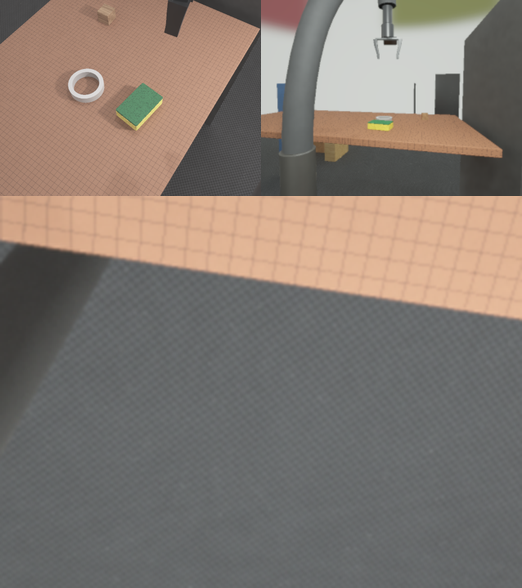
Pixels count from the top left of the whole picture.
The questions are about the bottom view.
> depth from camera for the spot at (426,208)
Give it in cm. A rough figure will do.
42 centimetres
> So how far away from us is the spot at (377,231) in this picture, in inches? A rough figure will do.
17 inches
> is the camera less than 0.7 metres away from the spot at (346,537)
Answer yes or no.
no
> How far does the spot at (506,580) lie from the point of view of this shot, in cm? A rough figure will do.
172 centimetres
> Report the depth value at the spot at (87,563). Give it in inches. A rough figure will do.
68 inches
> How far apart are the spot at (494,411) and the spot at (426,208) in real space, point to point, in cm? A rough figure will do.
114 centimetres
